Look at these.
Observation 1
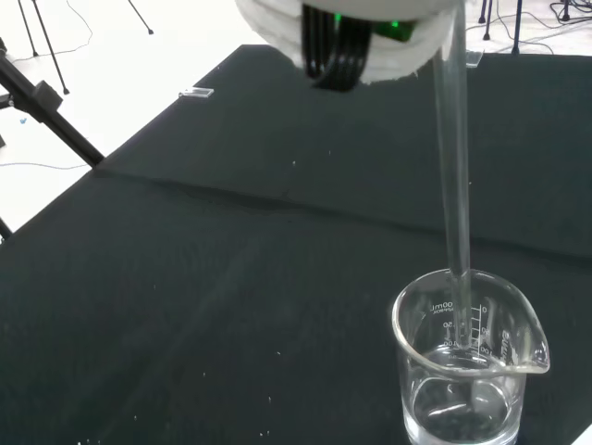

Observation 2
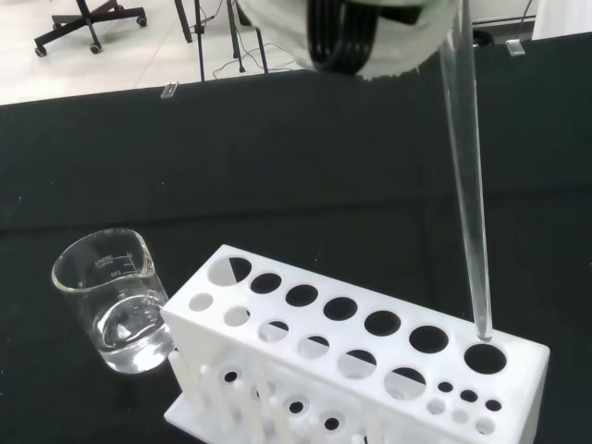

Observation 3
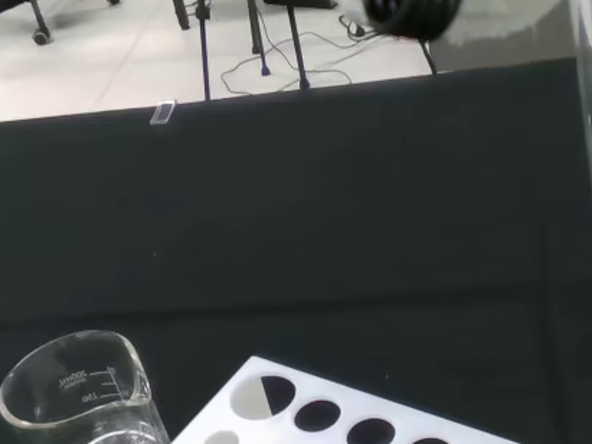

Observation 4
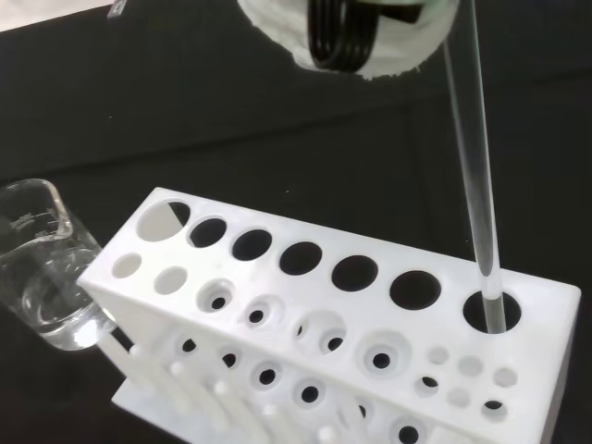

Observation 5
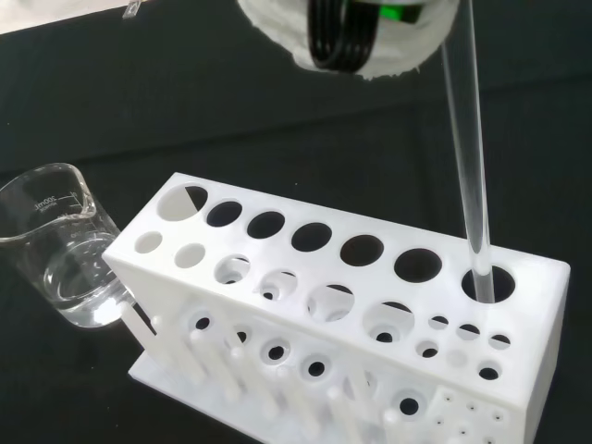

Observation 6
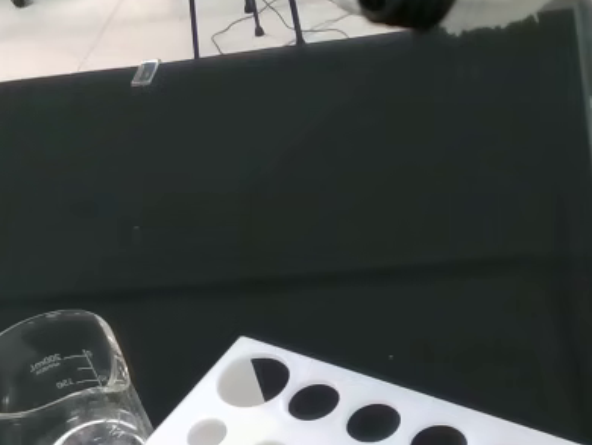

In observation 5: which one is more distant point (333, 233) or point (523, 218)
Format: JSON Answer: {"value": "point (523, 218)"}
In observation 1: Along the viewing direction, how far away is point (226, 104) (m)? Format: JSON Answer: {"value_m": 0.715}
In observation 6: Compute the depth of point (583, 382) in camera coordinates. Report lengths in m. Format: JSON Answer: {"value_m": 0.471}
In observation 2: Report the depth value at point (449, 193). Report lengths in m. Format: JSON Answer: {"value_m": 0.566}
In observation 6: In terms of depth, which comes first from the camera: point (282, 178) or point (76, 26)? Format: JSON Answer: {"value": "point (282, 178)"}
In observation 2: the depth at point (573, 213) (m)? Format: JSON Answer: {"value_m": 0.517}
